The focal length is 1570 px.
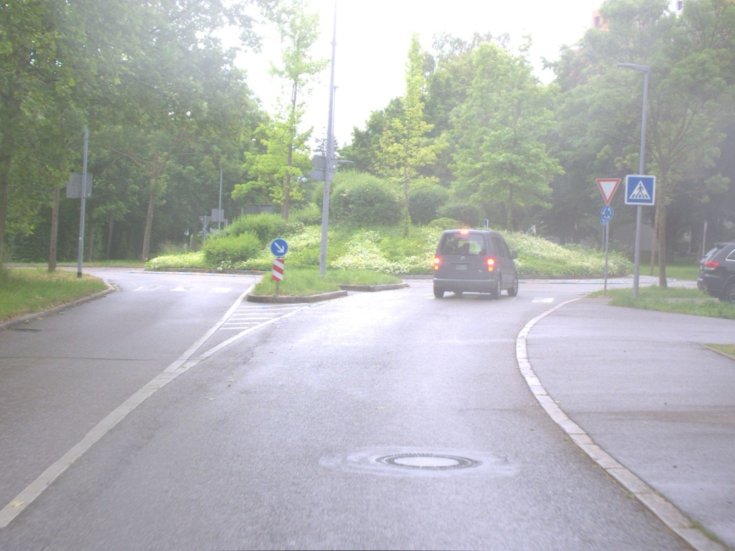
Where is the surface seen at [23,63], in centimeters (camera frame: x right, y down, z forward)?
(-777, -475, 3539)

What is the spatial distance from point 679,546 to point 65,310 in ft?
77.9

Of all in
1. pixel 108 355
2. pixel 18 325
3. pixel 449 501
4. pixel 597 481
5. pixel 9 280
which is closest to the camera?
pixel 449 501

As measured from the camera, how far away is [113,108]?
3421 centimetres

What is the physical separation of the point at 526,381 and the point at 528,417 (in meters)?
4.34

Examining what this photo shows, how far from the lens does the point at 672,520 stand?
8921mm

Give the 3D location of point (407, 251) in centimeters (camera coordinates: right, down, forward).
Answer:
(150, -87, 5917)

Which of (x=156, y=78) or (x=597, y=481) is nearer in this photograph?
(x=597, y=481)

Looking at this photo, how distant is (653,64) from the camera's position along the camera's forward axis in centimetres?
4553

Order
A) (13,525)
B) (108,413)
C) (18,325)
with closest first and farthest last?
(13,525) < (108,413) < (18,325)

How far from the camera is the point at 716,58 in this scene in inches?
1786

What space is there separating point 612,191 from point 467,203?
2390 cm

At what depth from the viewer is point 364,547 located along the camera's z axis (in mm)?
8186

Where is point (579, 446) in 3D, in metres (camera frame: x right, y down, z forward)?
(1.66, 1.33, 12.38)

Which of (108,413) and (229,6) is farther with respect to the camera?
(229,6)

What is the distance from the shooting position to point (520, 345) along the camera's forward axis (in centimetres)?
2526

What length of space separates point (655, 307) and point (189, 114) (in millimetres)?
12576

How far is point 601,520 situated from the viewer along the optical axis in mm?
9067

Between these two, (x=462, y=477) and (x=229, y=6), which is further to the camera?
(x=229, y=6)

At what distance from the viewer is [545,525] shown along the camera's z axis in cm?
888

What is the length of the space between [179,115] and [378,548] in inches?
1266

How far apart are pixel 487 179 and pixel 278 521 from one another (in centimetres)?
6179

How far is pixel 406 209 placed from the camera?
63.0 m
